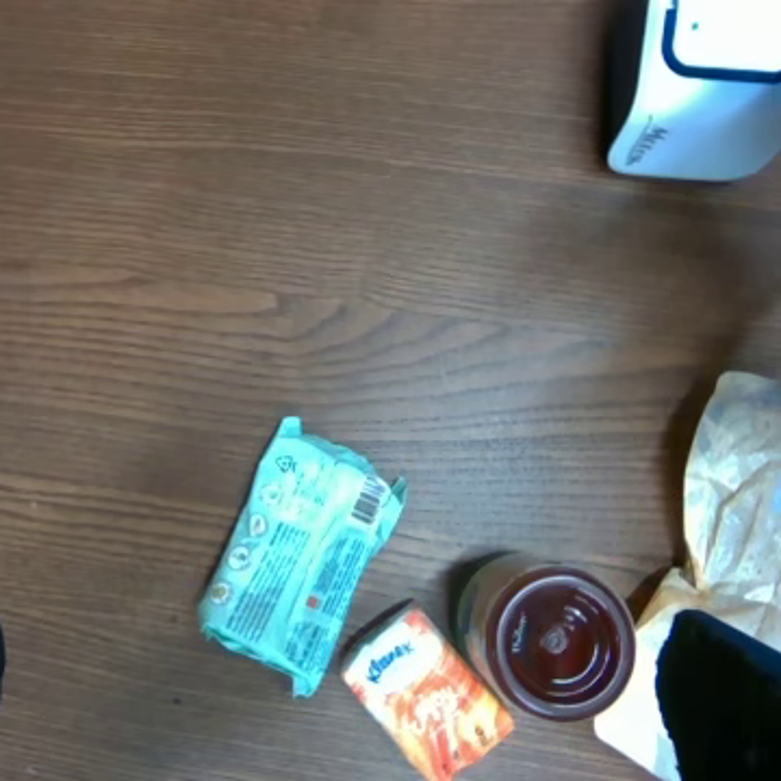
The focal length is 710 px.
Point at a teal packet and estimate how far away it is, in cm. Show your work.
Location: (317, 519)
Endpoints: (250, 655), (348, 449)
Size in pixels = √((348 - 250)² + (655 - 449)²) = 228 px
Real size ≈ 11.4 cm
Distance from the camera = focal length · real size / size in pixels = 710 · 11.4 / 228 = 35.5 cm
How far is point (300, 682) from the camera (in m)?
0.346
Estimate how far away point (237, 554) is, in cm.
35.7
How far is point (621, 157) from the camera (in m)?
0.399
